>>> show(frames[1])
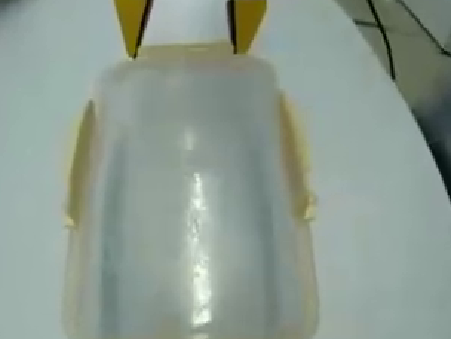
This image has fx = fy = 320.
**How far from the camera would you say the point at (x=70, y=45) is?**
~12.5 inches

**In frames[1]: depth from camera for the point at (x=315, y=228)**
~8.4 inches

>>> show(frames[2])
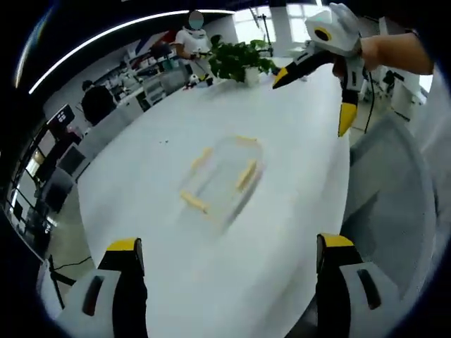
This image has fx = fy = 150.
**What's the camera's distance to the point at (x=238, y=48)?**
~23.6 inches

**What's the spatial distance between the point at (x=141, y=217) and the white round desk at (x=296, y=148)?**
~17.6 inches

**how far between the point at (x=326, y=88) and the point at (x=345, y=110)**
~27.9 inches

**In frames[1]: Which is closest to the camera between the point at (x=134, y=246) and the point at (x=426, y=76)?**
The point at (x=134, y=246)

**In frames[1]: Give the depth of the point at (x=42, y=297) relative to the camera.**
~6.7 inches

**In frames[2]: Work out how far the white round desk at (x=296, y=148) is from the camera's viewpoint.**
~14.5 inches

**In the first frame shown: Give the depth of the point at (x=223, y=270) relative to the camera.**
~7.3 inches

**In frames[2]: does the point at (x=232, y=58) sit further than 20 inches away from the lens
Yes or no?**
Yes

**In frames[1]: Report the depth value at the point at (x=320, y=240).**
~8.3 inches

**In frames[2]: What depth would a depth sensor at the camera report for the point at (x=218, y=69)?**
~25.9 inches

